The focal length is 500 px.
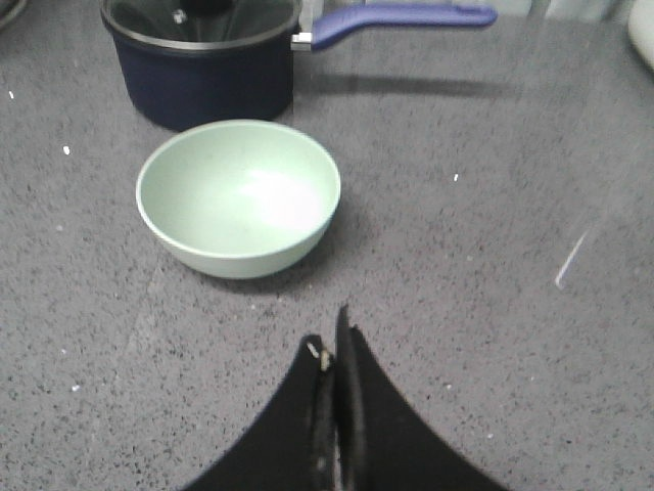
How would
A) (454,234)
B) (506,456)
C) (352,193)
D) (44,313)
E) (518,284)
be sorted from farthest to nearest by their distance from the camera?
(352,193) > (454,234) > (518,284) > (44,313) > (506,456)

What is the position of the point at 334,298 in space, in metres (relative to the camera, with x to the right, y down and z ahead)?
(0.007, 0.044, 0.343)

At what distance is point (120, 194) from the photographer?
0.398m

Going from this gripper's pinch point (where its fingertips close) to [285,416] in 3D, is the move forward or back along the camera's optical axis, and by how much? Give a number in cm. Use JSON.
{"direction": "back", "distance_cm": 3.7}

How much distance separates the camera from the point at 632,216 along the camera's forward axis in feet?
1.348

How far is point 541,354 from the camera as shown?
1.059ft

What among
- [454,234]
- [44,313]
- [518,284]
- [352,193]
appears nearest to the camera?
[44,313]

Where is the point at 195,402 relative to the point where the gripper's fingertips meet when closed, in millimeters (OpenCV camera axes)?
(-77, 65, 174)

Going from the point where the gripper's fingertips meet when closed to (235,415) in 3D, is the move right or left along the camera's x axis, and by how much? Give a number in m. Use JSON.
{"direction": "left", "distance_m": 0.053}

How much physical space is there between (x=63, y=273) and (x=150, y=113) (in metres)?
0.170

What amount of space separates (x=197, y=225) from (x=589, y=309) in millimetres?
281

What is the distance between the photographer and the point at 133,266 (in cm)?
35.2

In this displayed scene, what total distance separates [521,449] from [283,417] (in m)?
0.252

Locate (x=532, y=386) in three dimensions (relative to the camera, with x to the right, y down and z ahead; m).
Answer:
(0.127, 0.093, 0.308)

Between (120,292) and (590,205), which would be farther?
(590,205)

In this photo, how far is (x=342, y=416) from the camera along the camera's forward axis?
9.1 cm

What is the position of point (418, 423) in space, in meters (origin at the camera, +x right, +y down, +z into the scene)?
(0.014, 0.029, 0.077)

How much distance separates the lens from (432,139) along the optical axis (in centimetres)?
46.5

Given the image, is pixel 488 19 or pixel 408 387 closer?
pixel 408 387

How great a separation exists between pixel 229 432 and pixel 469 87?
415 millimetres

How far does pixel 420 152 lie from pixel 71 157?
0.980 ft

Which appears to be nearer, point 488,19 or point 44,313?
point 44,313

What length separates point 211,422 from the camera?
284 mm

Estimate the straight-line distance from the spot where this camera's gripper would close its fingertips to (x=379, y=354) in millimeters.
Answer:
207

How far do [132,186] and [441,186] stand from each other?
25.3cm

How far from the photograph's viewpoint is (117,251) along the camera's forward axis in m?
0.360

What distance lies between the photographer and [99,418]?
28.2 centimetres
